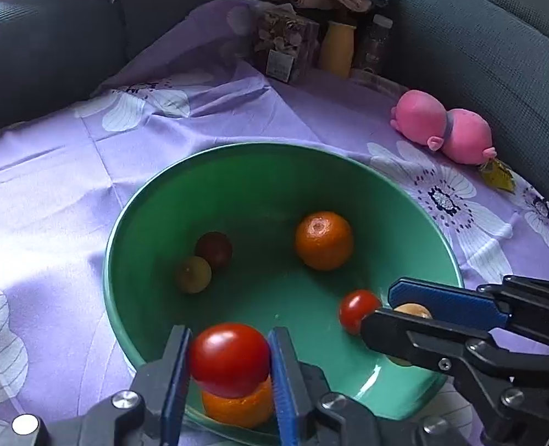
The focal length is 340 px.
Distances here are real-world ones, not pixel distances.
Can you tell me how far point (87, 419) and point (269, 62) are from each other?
578mm

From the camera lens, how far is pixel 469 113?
1.529 feet

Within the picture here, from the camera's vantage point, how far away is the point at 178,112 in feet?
1.332

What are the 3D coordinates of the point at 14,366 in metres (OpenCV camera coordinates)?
(-0.164, 0.089, 0.152)

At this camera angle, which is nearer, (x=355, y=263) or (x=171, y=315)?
(x=171, y=315)

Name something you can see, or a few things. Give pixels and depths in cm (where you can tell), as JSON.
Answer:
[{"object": "small red tomato", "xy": [358, 312]}, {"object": "yellow bottle", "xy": [338, 49], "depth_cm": 62.4}, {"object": "pink plush toy", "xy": [445, 129], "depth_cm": 47.3}, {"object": "green bowl", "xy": [146, 223], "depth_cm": 20.0}]

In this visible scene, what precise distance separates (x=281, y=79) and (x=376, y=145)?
20.7 centimetres

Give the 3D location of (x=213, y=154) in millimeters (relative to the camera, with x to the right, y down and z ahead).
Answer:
(-42, -49, 232)

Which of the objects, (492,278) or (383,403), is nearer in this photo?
(383,403)

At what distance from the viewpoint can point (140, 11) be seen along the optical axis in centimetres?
45.2

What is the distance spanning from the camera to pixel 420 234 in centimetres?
22.1

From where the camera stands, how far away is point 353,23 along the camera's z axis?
601mm

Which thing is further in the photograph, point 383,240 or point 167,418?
point 383,240

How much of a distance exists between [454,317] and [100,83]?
1.841 feet

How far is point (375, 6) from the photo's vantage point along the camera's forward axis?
60.9cm

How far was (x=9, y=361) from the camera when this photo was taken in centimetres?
15.2

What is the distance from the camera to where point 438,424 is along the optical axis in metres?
0.065

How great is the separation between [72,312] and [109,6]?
50.3cm
